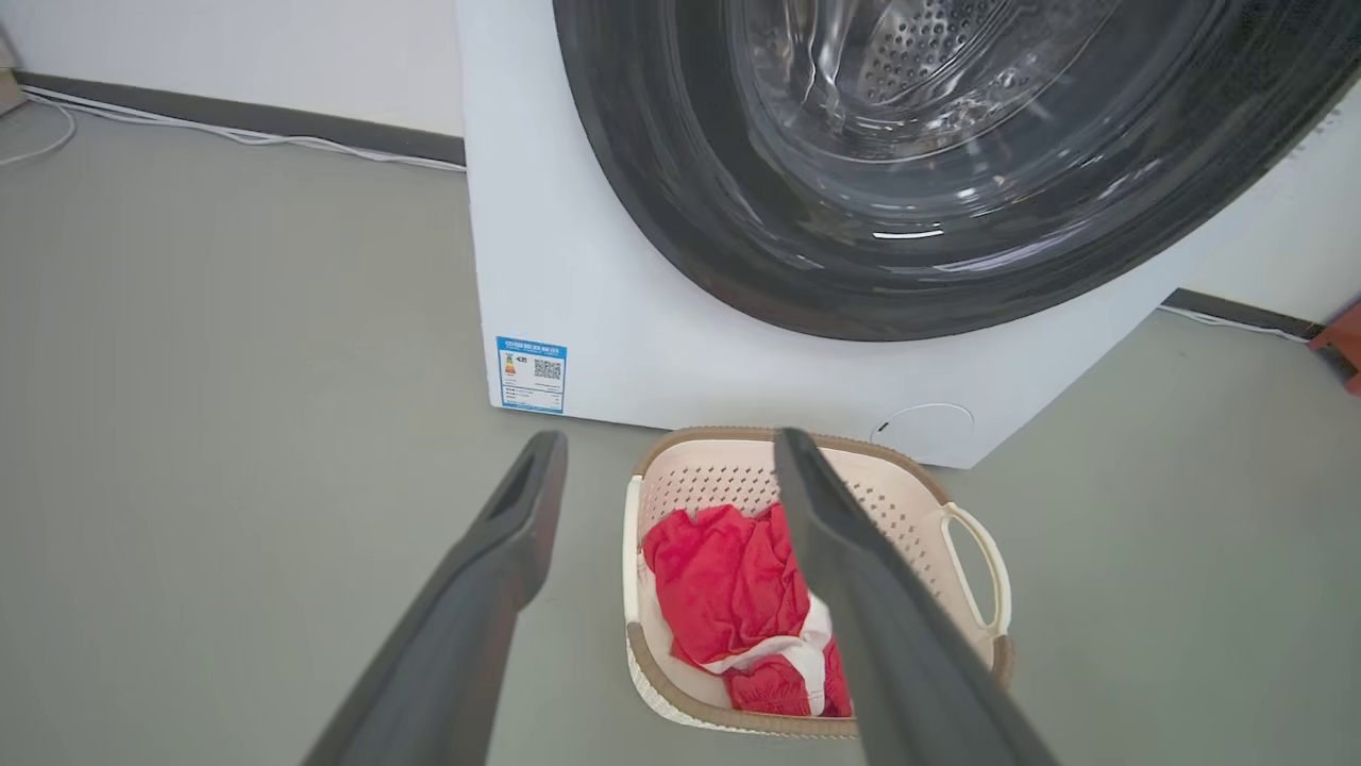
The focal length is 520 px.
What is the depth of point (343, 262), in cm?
73.4
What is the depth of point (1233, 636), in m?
0.60
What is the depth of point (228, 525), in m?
0.48
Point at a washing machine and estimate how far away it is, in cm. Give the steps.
Location: (843, 209)
Opposite edges: (473, 234), (1229, 234)
Apparent size = 1229 - 473 = 756 px
Physical size ≈ 61.0 cm
Depth = focal length × physical size / apparent size = 520 × 61.0 / 756 = 42.0 cm
